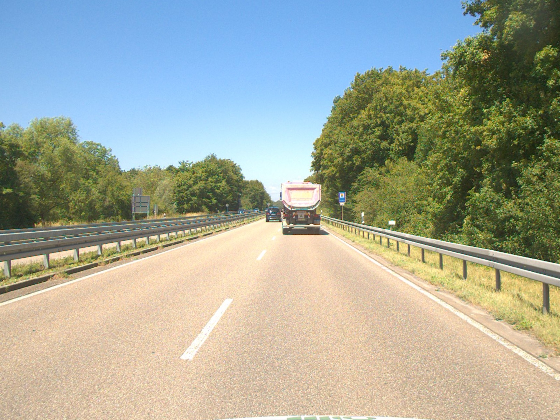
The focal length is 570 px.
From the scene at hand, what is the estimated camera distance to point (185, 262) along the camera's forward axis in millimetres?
16806

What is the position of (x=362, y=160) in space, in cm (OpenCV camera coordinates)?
(750, -426, 5106)

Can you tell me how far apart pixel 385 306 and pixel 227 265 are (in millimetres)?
7411

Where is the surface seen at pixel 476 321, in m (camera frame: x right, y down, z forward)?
(2.72, 1.46, 7.73)

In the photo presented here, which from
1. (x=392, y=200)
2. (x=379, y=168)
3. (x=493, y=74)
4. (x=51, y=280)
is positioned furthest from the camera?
(x=379, y=168)

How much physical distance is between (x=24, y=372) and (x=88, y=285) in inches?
255

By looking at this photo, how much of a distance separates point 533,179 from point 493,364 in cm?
905

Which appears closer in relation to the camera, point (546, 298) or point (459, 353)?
point (459, 353)

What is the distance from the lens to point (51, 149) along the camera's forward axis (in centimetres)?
5952

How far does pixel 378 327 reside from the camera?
729 cm

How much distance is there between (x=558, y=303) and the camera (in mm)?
8799

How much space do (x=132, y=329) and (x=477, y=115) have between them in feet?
47.4

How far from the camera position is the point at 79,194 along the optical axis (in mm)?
58331

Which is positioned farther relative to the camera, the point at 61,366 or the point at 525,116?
the point at 525,116

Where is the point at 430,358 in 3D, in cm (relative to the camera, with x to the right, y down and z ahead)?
(157, 147, 584)

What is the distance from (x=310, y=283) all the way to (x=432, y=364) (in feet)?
20.4

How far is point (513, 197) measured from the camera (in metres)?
15.2

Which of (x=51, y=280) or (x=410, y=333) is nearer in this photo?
(x=410, y=333)

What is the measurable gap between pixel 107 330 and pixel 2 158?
41662 millimetres

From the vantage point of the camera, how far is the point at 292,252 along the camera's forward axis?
66.9 feet

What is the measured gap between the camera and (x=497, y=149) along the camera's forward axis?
16.1m

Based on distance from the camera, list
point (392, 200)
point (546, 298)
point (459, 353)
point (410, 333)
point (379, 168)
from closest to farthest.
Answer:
point (459, 353), point (410, 333), point (546, 298), point (392, 200), point (379, 168)

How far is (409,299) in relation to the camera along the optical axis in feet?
31.3
